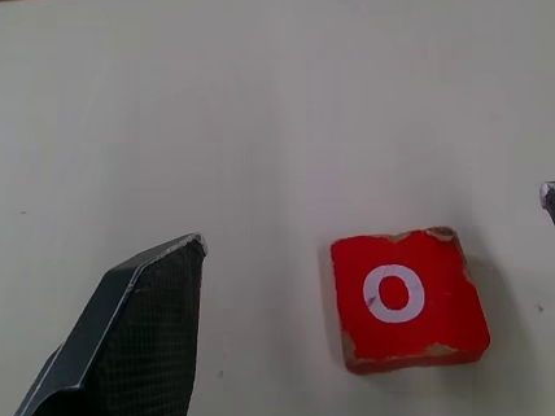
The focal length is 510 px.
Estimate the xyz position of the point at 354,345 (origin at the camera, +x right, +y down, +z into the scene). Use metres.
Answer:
(0.017, 0.031, 0.115)

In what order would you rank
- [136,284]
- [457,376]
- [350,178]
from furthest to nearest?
[350,178] > [457,376] > [136,284]

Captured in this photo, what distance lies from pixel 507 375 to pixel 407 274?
0.106 ft

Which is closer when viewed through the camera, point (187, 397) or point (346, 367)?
point (187, 397)

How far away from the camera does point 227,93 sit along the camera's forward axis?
0.569ft

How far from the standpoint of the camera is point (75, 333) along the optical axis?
68mm

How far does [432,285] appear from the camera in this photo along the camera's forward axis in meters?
0.118

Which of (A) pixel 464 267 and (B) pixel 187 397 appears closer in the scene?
(B) pixel 187 397

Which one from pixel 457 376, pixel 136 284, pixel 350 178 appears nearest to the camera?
pixel 136 284

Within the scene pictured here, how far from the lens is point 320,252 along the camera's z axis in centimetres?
13.8

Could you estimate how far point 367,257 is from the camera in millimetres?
124

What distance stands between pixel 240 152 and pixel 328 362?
71 mm

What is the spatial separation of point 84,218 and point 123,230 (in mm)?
13

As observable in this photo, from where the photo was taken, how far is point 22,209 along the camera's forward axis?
0.155 metres

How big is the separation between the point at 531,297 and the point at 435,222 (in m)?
0.030

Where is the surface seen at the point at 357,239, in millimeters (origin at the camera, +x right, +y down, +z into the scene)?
(20, 8, 127)

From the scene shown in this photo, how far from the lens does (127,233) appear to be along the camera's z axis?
14.9 centimetres

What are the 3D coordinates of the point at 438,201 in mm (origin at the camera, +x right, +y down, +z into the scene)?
(45, -2, 141)

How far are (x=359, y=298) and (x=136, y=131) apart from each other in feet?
0.308

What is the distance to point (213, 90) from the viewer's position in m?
0.175

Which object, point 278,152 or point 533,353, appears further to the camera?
point 278,152

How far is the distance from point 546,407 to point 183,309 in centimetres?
8.4

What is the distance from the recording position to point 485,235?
0.436 ft
